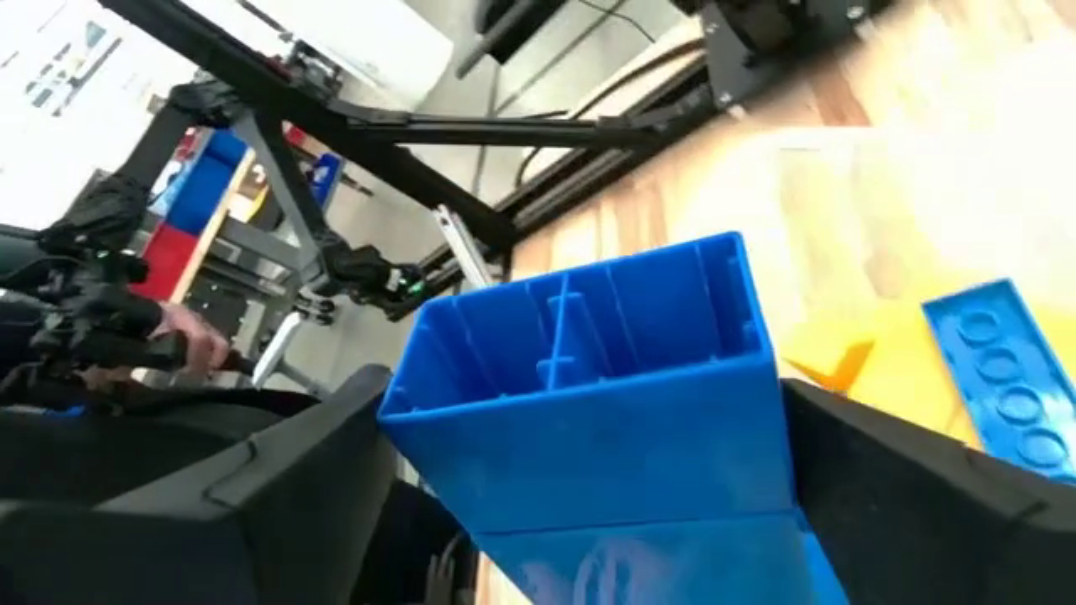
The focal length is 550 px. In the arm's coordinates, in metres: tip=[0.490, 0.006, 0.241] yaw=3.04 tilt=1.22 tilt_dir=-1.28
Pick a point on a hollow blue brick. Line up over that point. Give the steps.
Hollow blue brick: pixel (589, 395)
Going straight down, the gripper lands at: (591, 397)
Offset right in the picture ≈ 0.015 m
Offset up in the picture ≈ -0.014 m
Picture right, in the arm's axes = (cos(yaw), sin(yaw)) = (cos(3.04), sin(3.04)) = (-0.995, 0.101)
Picture up, in the arm's axes = (-sin(yaw), cos(yaw)) = (-0.101, -0.995)
Move = offset right × picture right + offset up × picture up = 0.015 × (-0.995, 0.101) + (-0.014) × (-0.101, -0.995) = (-0.014, 0.015) m
Goal = tip + move = (0.490, 0.006) + (-0.014, 0.015) = (0.476, 0.021) m
Length of the move = √((-0.014)² + 0.015²) = 0.021 m
Lined up to begin with (within 0.02 m)? 0.021 ≥ 0.02, so no
